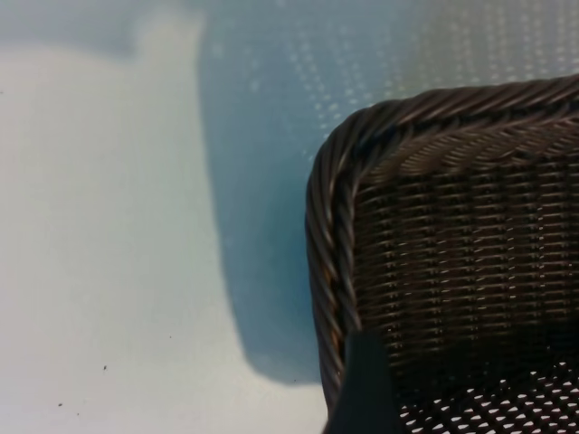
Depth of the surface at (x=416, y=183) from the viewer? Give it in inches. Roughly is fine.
9
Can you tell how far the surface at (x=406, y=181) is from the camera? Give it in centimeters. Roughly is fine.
22
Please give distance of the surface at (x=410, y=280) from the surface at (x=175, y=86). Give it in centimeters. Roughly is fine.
14
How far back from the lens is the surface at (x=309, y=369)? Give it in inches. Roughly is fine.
10
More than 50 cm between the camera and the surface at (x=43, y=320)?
no
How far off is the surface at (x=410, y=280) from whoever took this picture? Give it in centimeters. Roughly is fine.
23
